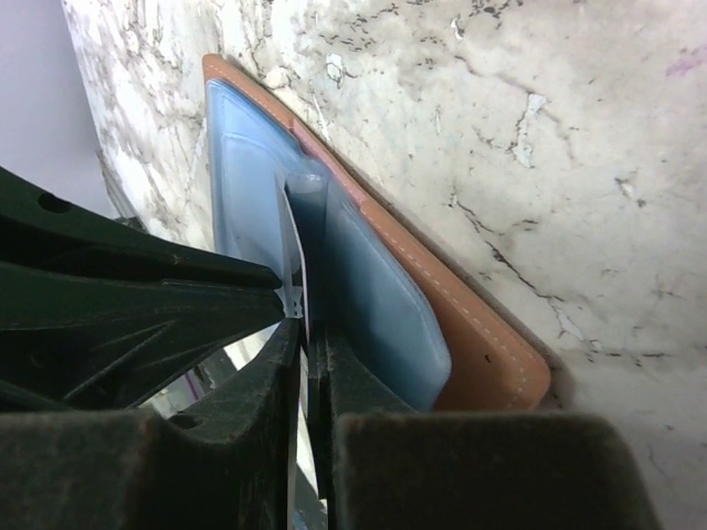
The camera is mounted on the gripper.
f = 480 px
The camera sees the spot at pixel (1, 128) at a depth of 578 millimetres.
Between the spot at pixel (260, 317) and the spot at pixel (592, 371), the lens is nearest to the spot at pixel (592, 371).
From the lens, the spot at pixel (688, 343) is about 69 millimetres away.
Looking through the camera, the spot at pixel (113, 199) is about 662 millimetres away.
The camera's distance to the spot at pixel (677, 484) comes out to 77 millimetres.
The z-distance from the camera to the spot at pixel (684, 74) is 60 millimetres.
